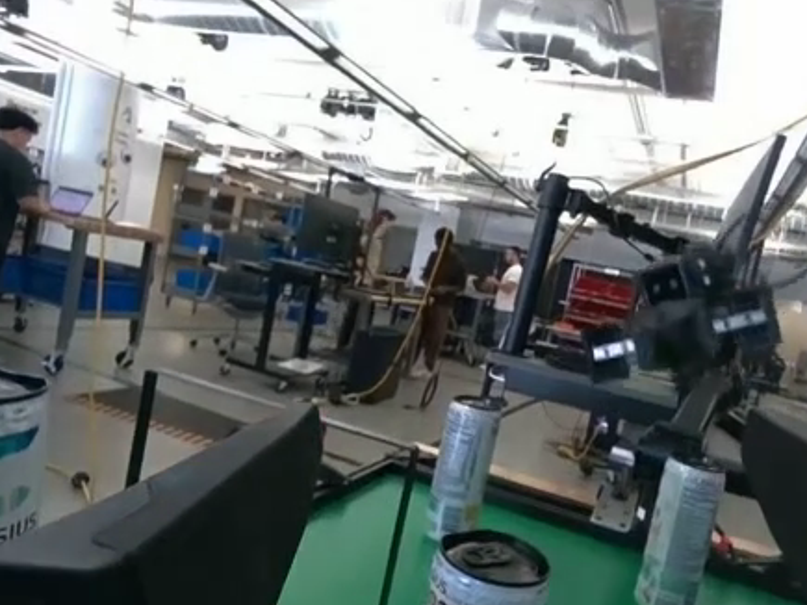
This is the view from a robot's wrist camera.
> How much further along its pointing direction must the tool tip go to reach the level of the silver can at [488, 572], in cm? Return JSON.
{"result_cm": 12.1}
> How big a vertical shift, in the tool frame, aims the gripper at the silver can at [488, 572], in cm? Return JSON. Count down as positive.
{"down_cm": 14.1}
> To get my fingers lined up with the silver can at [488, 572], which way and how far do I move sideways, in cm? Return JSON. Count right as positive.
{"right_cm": -0.7}
